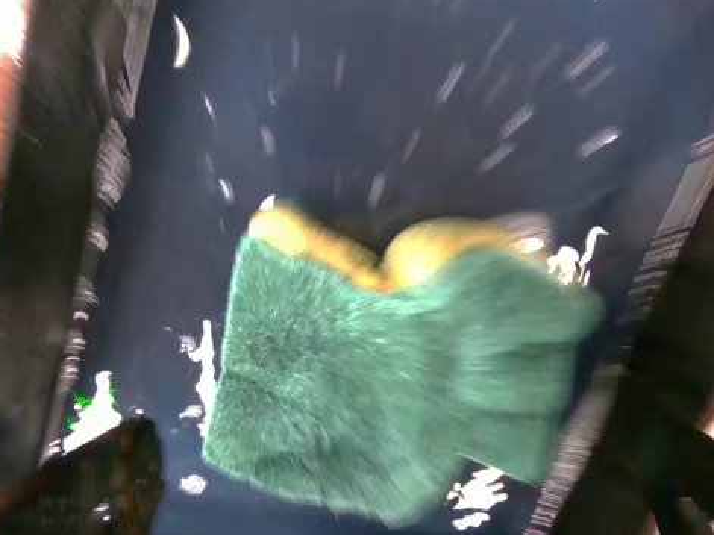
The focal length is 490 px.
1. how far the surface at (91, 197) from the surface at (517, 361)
13 centimetres
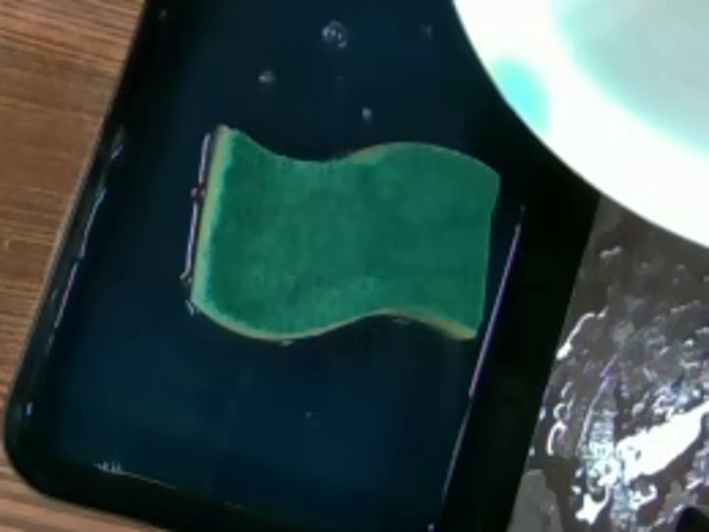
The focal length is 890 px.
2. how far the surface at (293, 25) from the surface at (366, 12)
3 centimetres
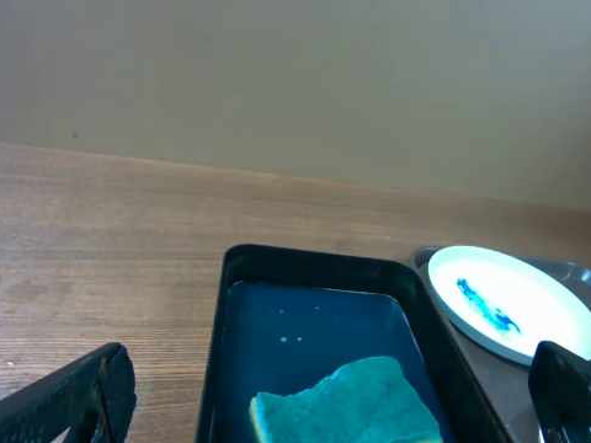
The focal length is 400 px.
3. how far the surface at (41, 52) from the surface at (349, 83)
39 centimetres
